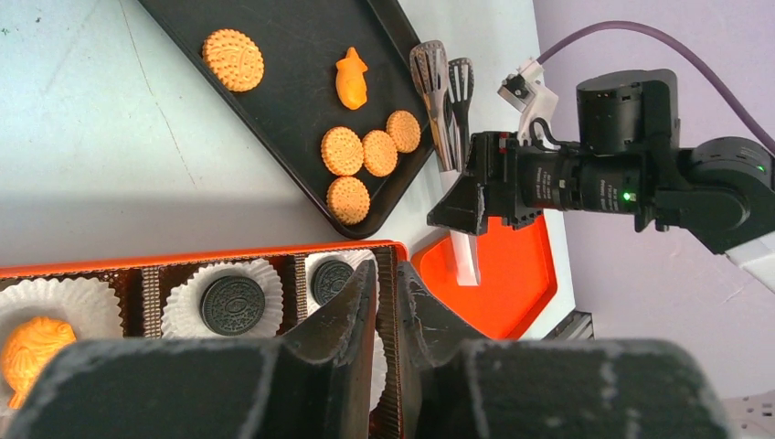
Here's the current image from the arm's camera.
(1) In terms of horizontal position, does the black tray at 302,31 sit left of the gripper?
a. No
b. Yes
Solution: b. Yes
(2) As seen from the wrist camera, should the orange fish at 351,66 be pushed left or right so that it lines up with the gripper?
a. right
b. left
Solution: a. right
